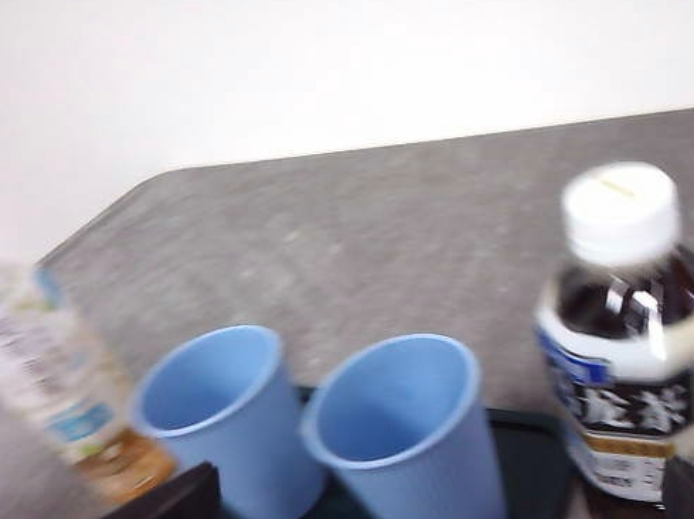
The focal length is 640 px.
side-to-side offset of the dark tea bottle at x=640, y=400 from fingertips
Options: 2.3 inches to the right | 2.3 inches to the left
2.3 inches to the right

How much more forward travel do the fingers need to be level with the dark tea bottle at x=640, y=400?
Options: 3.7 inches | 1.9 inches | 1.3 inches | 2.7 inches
2.7 inches

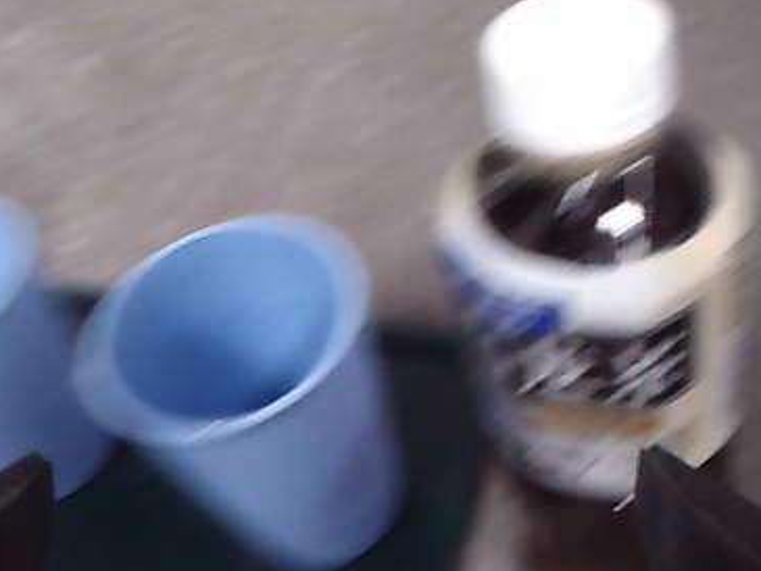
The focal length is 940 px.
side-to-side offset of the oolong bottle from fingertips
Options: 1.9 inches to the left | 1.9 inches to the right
1.9 inches to the right

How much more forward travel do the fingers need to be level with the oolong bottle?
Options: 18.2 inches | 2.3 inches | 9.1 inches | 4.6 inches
2.3 inches

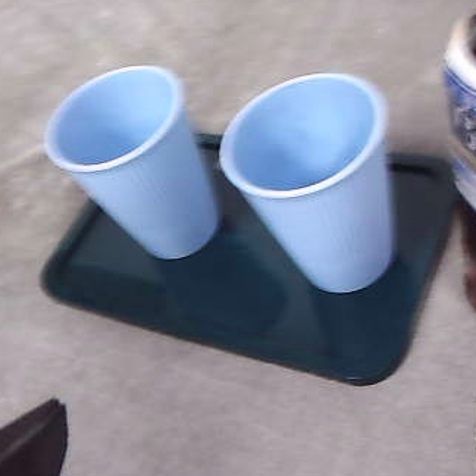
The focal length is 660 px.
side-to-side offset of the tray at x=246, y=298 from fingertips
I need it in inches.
0.6 inches to the left

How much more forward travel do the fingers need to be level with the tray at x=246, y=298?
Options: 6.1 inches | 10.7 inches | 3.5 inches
10.7 inches

